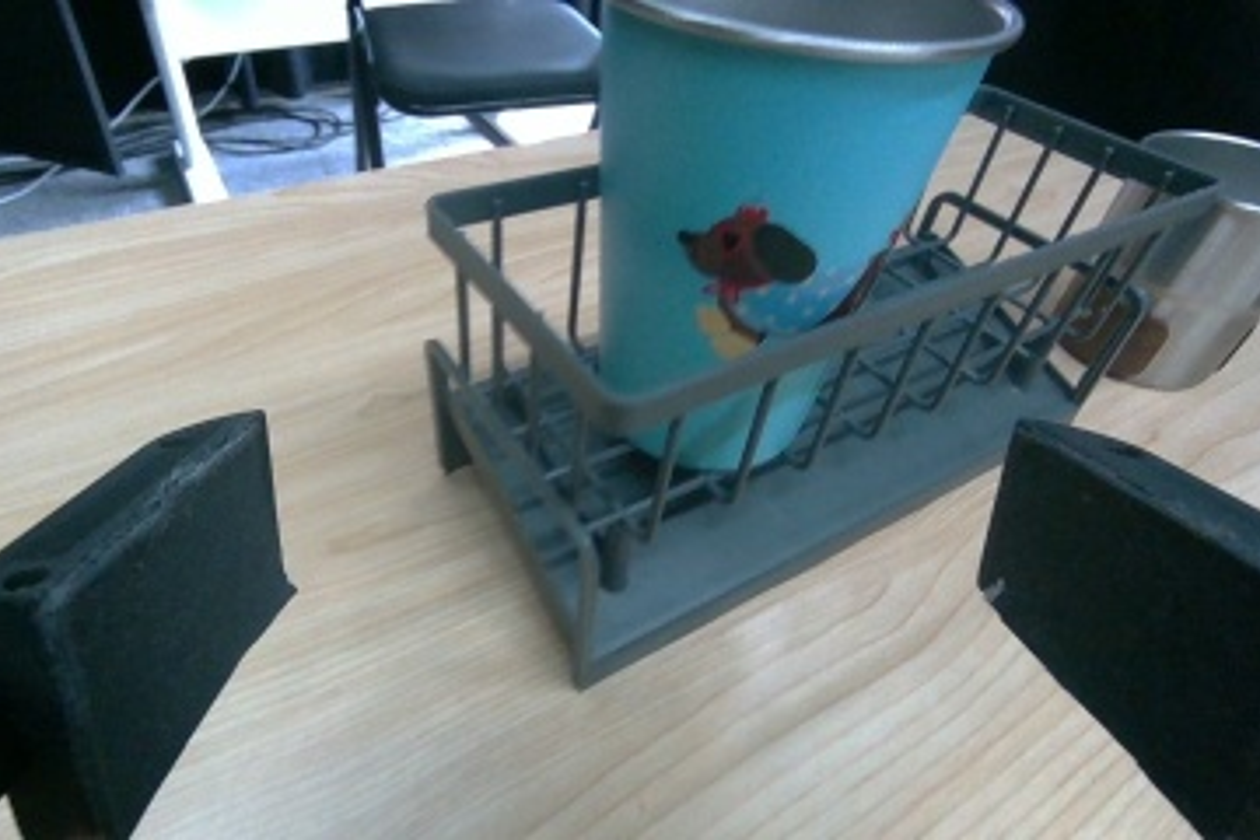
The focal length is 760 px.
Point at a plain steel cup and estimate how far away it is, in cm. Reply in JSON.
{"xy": [1202, 264], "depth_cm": 28.7}
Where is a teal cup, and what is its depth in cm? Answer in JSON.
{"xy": [771, 218], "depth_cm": 14.9}
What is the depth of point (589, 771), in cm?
19.3
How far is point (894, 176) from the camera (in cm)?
14.6
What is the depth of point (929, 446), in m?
0.264
